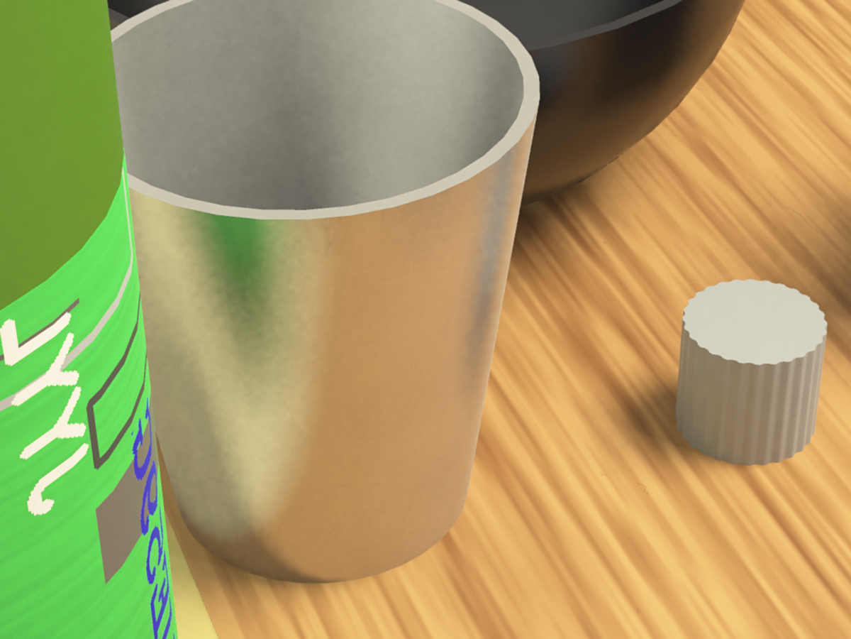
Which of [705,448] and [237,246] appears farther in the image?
[705,448]

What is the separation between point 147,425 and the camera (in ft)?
1.027

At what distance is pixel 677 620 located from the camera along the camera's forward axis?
1.448 ft

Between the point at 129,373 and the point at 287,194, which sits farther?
the point at 287,194

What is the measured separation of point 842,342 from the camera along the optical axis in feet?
1.690

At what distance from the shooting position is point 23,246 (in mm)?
266

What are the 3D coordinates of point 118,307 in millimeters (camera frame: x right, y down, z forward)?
(-41, -2, 292)

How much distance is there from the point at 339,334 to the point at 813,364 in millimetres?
120

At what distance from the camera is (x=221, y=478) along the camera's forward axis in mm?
436

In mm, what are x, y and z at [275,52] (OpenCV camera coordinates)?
(-31, -56, 458)

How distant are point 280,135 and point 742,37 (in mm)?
210

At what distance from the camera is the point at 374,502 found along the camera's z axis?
1.434ft

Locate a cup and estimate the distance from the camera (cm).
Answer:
(325, 309), 39.7 cm

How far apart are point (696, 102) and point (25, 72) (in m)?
0.370

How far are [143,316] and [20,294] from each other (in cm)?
14.8

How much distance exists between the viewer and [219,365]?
1.349 feet

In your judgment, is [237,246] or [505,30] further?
[505,30]

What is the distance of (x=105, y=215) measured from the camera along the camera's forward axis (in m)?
0.282
